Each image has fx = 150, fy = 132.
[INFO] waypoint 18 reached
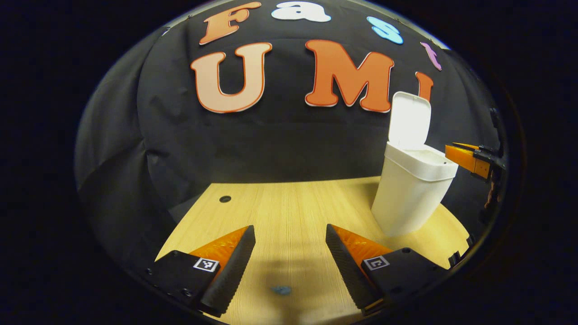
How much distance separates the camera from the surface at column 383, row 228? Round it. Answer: around 34 centimetres
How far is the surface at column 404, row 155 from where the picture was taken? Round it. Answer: around 28 centimetres
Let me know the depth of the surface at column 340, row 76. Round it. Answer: around 40 centimetres
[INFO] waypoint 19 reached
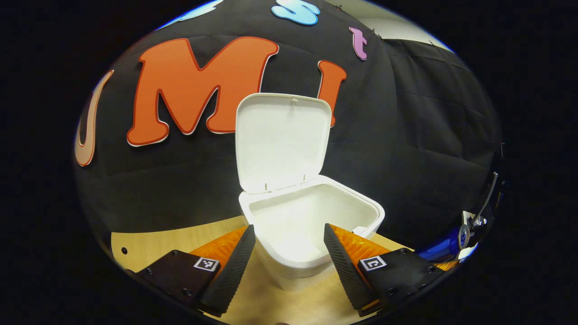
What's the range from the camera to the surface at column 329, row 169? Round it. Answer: around 66 centimetres
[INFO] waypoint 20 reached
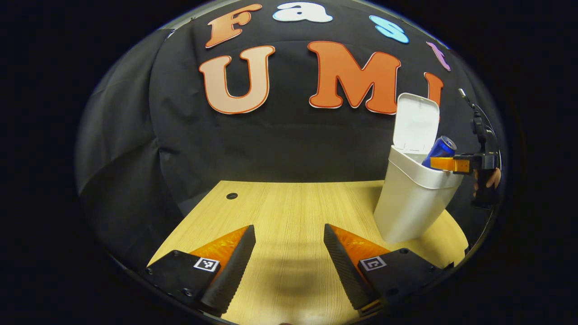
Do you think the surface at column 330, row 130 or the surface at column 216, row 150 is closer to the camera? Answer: the surface at column 330, row 130
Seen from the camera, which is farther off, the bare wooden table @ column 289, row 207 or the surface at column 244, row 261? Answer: the bare wooden table @ column 289, row 207
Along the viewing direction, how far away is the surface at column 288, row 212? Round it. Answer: around 48 centimetres
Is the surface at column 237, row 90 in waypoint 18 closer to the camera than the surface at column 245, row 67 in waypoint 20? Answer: nope
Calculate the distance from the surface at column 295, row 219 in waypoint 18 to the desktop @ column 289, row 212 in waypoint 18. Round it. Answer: around 4 centimetres
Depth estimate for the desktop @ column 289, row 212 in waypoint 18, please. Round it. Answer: around 47 centimetres
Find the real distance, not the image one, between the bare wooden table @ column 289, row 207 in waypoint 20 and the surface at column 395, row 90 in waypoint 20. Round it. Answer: around 67 centimetres
